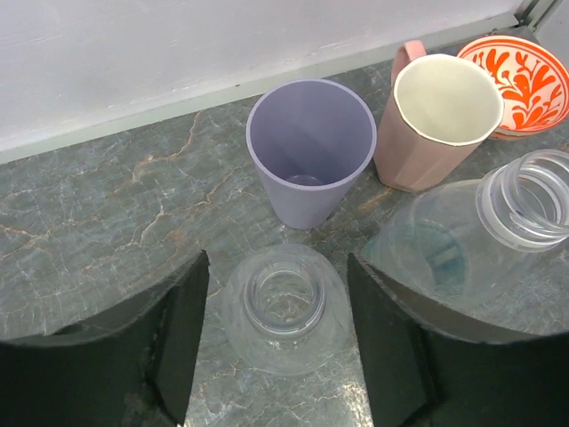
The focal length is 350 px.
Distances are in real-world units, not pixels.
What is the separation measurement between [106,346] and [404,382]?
0.066 meters

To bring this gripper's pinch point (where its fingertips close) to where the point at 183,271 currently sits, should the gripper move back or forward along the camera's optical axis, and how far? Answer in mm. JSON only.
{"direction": "back", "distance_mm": 27}

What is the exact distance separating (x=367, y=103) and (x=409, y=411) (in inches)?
14.32

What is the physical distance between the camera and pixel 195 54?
364mm

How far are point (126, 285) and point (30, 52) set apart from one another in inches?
8.86

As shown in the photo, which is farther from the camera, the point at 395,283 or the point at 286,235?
the point at 286,235

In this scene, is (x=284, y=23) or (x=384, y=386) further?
(x=284, y=23)

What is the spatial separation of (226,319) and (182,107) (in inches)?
9.42

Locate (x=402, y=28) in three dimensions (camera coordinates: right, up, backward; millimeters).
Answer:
(147, 228, -425)

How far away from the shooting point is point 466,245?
5.43 inches

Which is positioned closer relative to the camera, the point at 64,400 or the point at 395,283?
the point at 64,400

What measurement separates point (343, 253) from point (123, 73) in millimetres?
289

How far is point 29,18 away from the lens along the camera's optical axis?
0.923 ft

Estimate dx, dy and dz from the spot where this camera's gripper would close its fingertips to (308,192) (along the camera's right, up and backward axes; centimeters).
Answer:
(1.8, 3.5, -7.4)

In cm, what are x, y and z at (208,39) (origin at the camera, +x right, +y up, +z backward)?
(-7.6, 17.8, -35.3)

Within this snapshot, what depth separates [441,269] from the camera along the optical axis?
0.516 ft

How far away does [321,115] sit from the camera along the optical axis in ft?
0.892

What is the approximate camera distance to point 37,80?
0.332 metres

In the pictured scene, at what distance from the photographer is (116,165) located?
0.369m

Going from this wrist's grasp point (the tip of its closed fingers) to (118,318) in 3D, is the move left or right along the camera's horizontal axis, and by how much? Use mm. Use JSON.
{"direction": "left", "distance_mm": 37}

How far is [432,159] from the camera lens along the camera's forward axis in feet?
0.882

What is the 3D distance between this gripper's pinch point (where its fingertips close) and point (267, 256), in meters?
0.186

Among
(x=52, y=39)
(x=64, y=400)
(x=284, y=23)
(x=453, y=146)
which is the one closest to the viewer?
(x=64, y=400)

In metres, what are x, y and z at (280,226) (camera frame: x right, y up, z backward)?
(-0.002, -0.012, -0.344)

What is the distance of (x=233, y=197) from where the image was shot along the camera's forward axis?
35.5 cm

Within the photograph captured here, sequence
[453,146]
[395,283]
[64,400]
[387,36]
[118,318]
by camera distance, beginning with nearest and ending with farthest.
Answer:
[64,400]
[118,318]
[395,283]
[453,146]
[387,36]

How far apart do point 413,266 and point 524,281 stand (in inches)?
8.94
